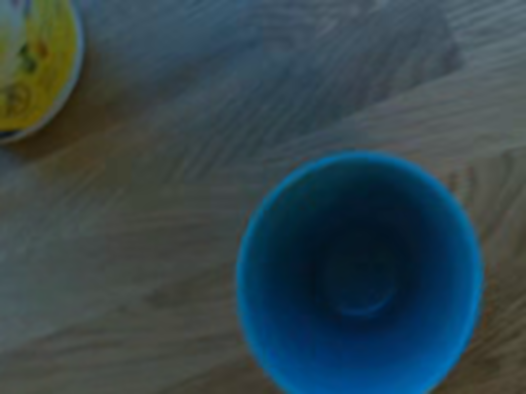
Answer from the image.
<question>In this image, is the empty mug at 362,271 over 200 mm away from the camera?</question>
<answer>Yep</answer>
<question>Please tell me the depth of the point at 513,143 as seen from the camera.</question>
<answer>265 mm</answer>
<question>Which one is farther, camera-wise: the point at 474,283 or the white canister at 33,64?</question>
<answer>The white canister at 33,64</answer>
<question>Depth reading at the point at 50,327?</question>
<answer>299 mm</answer>
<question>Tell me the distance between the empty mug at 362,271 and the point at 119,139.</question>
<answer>168 mm</answer>
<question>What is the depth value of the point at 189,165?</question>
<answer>298 mm</answer>
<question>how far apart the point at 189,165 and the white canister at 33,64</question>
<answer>101 mm</answer>
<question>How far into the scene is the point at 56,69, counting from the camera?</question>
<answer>291 mm</answer>
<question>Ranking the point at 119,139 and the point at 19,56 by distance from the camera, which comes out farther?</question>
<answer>The point at 119,139</answer>
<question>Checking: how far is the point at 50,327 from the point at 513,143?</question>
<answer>285 mm</answer>
